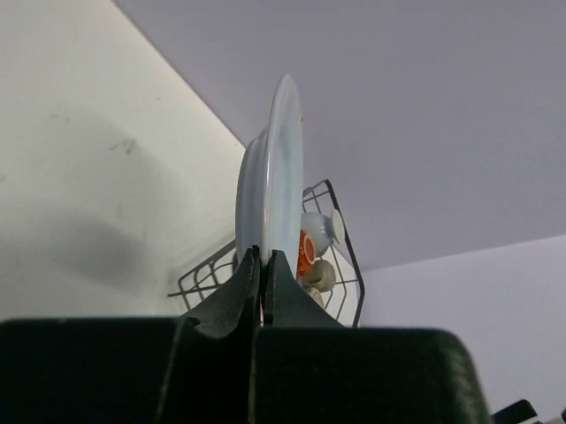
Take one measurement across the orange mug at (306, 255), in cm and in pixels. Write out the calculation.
Physical size ≈ 6.3 cm
Edges: (305, 273), (308, 236)
Size in the image = √((308 − 305)² + (273 − 236)²) = 37 px
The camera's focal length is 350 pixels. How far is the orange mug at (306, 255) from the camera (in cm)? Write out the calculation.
Distance from the camera = focal length × physical size ÷ size in the image = 350 × 6.3 ÷ 37 = 59.6 cm
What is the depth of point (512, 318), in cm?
88.8
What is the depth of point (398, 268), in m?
1.093
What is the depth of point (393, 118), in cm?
57.3
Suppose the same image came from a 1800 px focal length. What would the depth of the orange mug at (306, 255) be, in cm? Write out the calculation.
Distance from the camera = focal length × physical size ÷ size in the image = 1800 × 6.3 ÷ 37 = 306.5 cm
